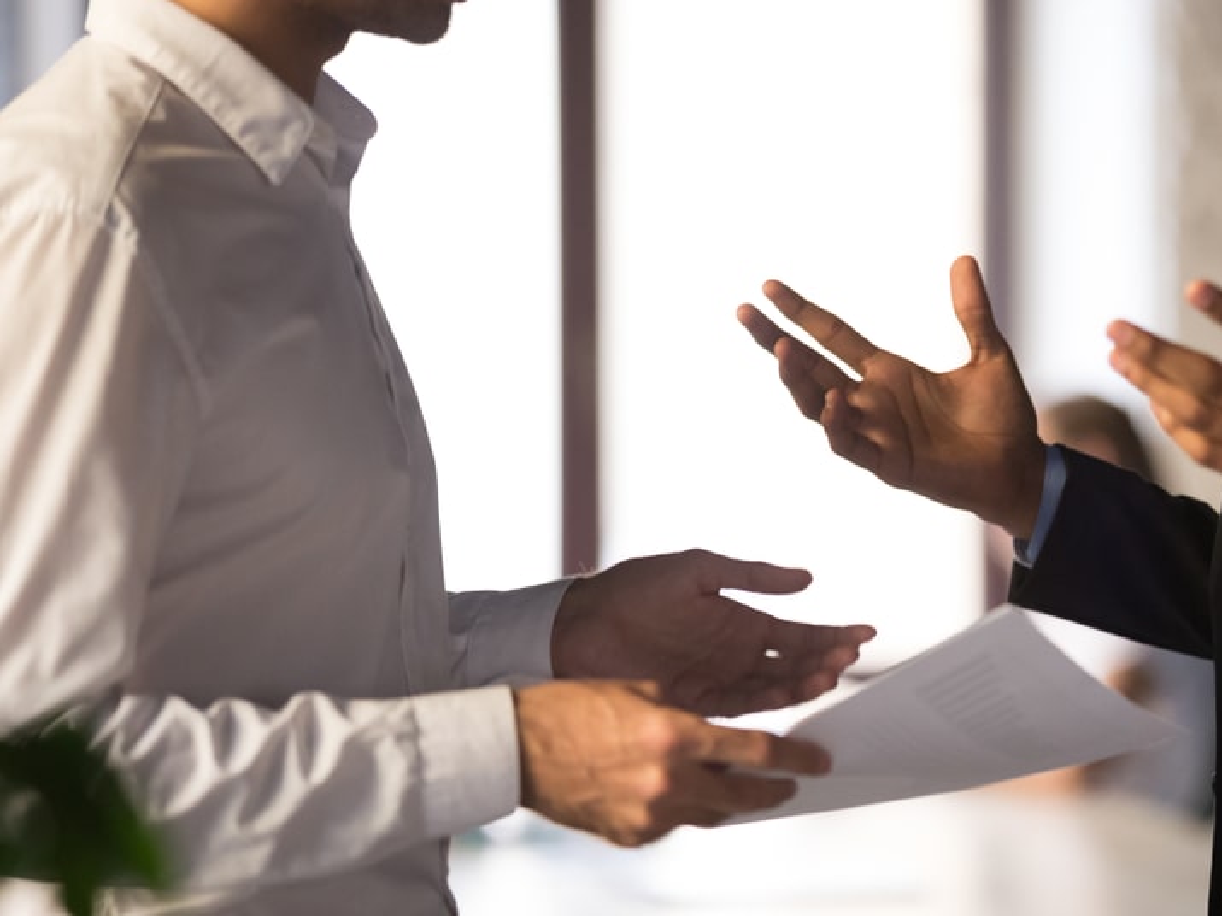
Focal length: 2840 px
How far back from the lens is the white paper document at pixel (966, 722)? Round it.
Answer:
1.4 m
